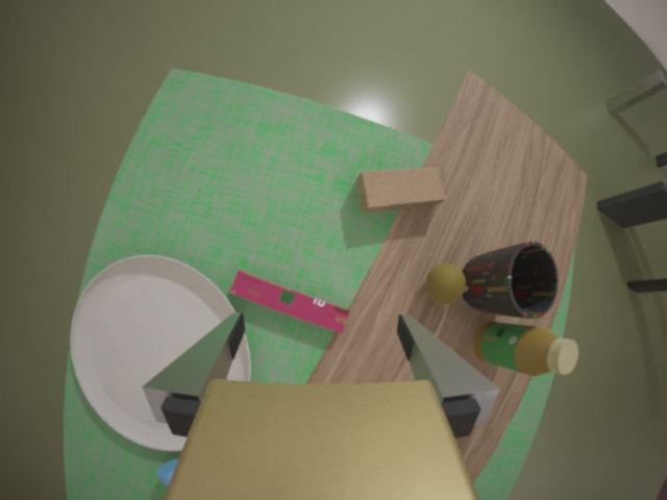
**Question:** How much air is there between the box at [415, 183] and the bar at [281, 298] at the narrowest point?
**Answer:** 3.6 inches.

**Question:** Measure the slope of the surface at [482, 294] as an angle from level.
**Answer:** 87°.

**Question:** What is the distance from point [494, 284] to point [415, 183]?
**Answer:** 4.8 inches.

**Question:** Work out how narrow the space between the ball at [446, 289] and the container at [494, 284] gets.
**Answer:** 0.3 inches.

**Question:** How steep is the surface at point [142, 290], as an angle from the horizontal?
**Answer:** 0°.

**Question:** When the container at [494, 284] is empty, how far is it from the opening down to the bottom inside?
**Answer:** 3.1 inches.

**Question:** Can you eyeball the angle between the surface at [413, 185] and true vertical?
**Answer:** 90°.

